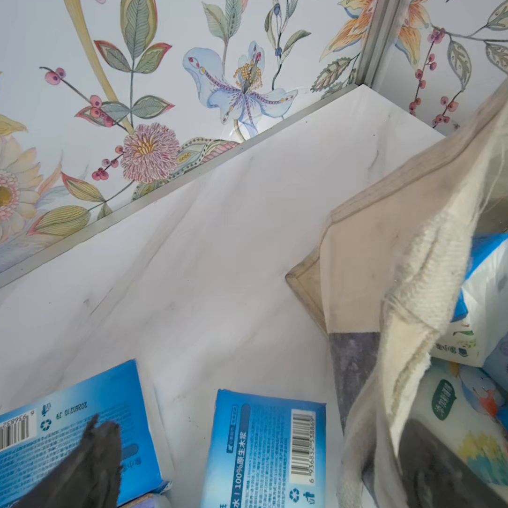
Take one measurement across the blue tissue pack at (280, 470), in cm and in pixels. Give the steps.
True span ≈ 8.7 cm
Endpoints: (207, 469), (325, 471)
Span in the image = √((325 - 207)² + (471 - 469)²) = 118 px
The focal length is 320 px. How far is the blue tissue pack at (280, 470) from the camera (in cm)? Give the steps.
Distance = focal length × true span / span in the image = 320 × 8.7 / 118 = 23.6 cm
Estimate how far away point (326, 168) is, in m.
0.49
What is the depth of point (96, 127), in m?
0.38
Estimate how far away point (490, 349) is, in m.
0.23
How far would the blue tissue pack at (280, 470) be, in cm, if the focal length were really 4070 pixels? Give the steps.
Distance = focal length × true span / span in the image = 4070 × 8.7 / 118 = 300.1 cm
